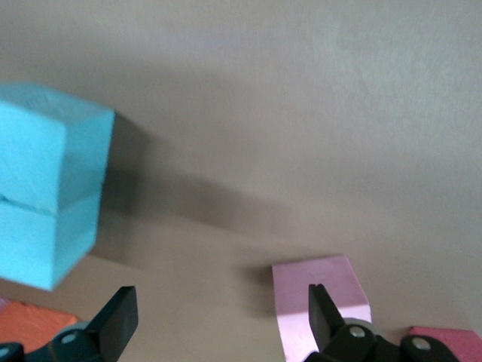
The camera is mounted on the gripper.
> Which direction, right or left, is a sideways-moving arm going if it passes over the red cube located at <452, 339> before the blue cubes?
left
> With a depth crop keeping only points closer than some threshold, which of the blue cubes or the red cube located at <452, 339> could be kept while the other is removed?
the blue cubes
> To place a caption next to the blue cubes outside the gap between the blue cubes and the gripper, should it sit to the left or right of the blue cubes?
left
> Imagine walking toward the camera from a point far beyond both objects along its line of sight. Which would you reach second, the red cube located at <452, 339> or the blue cubes?
the blue cubes
> Supposing the image were spun a quarter turn twice, would the pale purple cube located at <294, 292> lie to the right or left of the red cube located at <452, 339>?
right
> A curtain is lowered over the photo from its top edge. Which of the red cube located at <452, 339> or the blue cubes gets covered first?
the blue cubes
